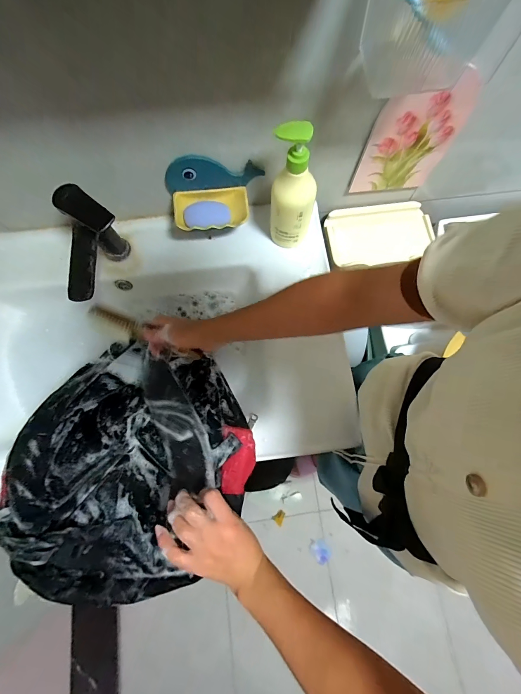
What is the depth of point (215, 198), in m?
0.444
